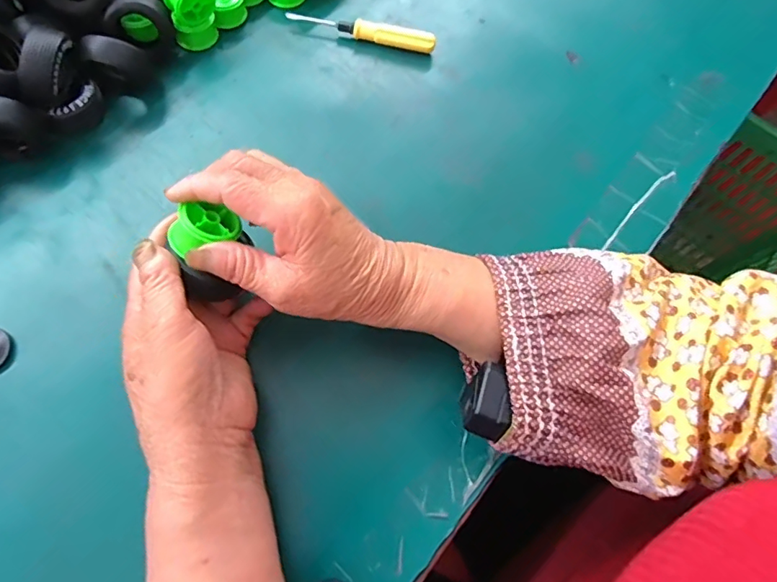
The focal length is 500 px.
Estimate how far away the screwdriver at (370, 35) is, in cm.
42.1
